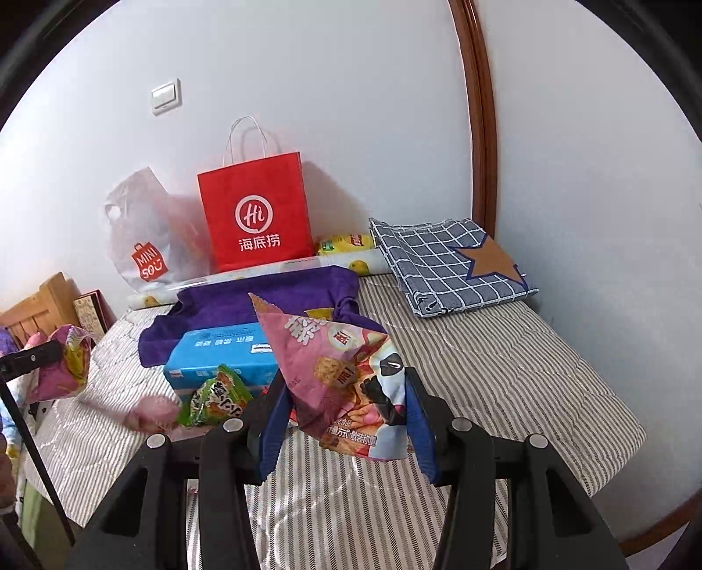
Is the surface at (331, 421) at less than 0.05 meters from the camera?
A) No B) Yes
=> A)
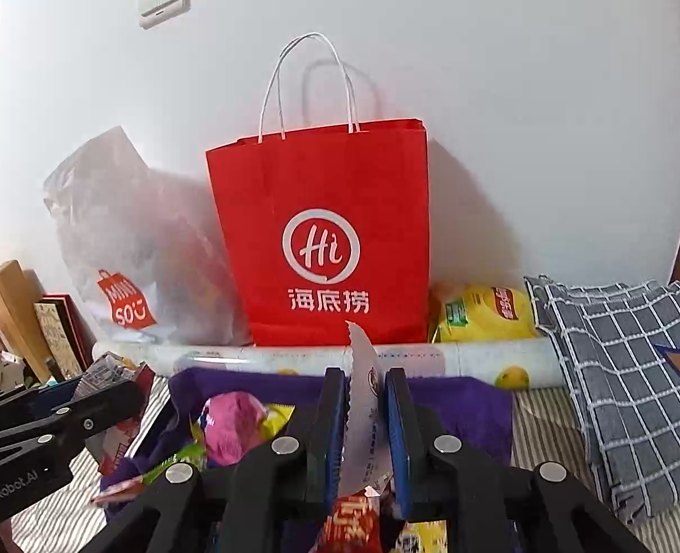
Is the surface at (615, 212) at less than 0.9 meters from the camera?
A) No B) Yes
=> B)
